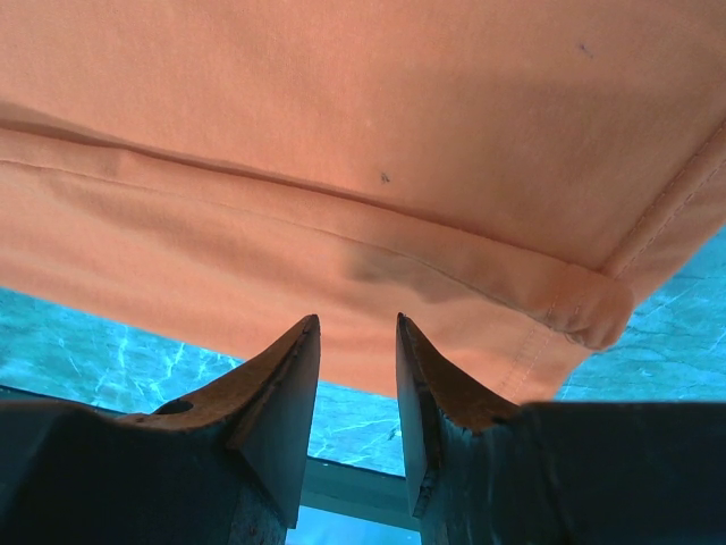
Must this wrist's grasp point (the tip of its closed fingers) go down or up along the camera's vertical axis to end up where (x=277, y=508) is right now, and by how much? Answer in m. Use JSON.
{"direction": "down", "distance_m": 0.030}

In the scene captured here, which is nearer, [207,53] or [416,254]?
[207,53]

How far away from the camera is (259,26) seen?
0.346ft

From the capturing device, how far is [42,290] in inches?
8.65

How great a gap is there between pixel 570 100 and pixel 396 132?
43 mm

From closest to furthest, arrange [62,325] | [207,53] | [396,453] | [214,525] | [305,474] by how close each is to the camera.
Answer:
[214,525]
[207,53]
[62,325]
[396,453]
[305,474]

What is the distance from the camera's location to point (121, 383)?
0.289 m

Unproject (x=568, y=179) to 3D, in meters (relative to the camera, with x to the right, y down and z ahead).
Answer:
(0.053, -0.024, 0.119)

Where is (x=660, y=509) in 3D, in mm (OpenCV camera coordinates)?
(19, 16, 29)

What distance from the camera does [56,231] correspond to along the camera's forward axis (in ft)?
0.601

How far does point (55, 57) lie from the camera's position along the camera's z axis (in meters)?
0.123

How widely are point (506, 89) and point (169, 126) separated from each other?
0.316 feet

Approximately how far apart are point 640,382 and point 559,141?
0.120 m

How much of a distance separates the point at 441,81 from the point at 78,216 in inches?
5.87

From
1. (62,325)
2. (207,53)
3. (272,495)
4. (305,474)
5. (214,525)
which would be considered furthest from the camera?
(305,474)

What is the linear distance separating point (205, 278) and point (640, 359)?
175 mm

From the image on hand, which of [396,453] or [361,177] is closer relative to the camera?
[361,177]

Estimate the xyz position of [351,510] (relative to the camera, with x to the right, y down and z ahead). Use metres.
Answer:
(-0.018, 0.209, 0.385)

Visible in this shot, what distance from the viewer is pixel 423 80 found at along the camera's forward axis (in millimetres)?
108

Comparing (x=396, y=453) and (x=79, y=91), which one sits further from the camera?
(x=396, y=453)

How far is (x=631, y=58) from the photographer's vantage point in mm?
95

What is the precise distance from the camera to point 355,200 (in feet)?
0.454

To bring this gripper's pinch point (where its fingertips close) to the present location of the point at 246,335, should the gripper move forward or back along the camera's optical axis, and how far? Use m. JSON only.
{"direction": "forward", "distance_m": 0.064}

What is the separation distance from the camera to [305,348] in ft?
0.406

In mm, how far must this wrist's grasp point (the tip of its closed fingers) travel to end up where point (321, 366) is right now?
73

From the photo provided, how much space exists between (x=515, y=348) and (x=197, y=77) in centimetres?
14.4

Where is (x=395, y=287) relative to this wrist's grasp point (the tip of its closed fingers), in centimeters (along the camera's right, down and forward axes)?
(1.4, -1.2, 1.7)
